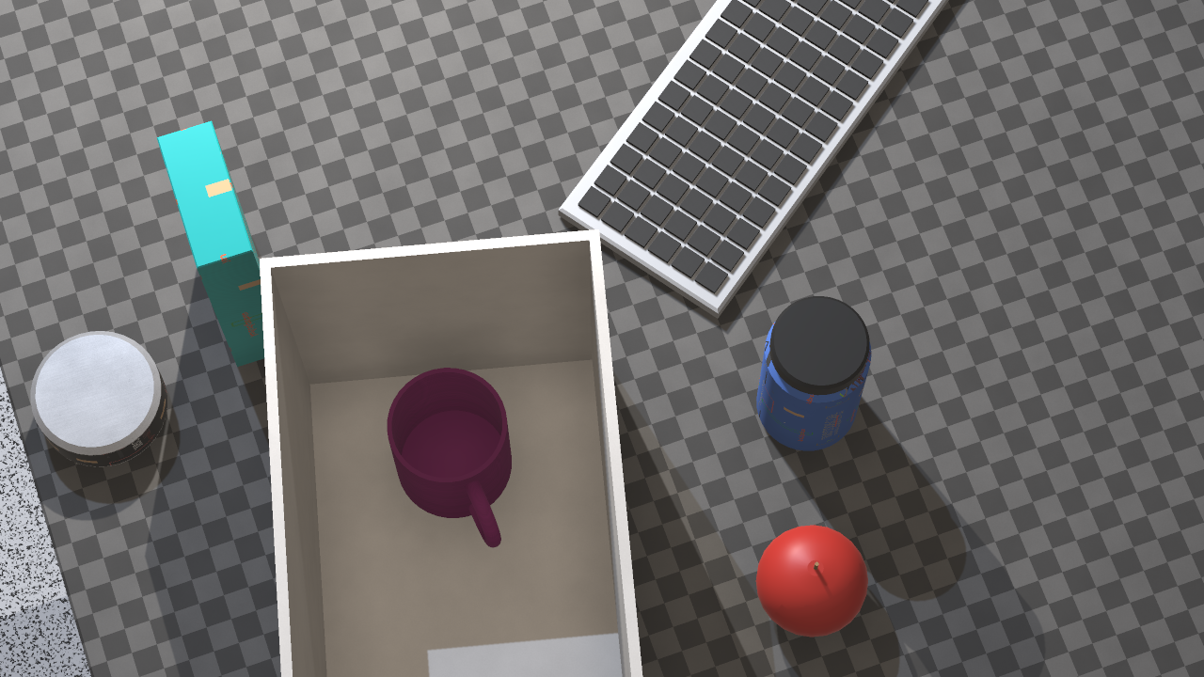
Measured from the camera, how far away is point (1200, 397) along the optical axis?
5.837 feet

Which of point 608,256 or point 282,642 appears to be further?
point 608,256

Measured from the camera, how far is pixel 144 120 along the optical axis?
1848 millimetres

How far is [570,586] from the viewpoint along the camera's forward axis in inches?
68.32

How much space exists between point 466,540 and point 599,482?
95mm

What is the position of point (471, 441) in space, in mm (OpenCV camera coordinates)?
(-85, 67, 1764)

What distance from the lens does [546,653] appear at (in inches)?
67.75

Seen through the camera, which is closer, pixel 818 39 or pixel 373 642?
pixel 373 642

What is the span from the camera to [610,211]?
5.926ft

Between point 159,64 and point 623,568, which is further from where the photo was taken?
point 159,64

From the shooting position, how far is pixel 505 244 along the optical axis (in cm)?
158.1

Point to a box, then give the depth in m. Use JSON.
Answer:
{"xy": [217, 236], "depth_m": 1.621}

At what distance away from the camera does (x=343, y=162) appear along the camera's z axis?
1.837 meters

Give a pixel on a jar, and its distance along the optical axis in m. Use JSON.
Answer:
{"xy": [813, 373], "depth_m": 1.650}

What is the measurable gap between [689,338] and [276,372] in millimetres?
344

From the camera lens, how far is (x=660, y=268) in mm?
1796

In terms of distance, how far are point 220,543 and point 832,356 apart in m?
0.419

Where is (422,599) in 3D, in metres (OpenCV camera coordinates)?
(-0.115, 0.168, 1.733)

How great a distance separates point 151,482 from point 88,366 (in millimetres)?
87
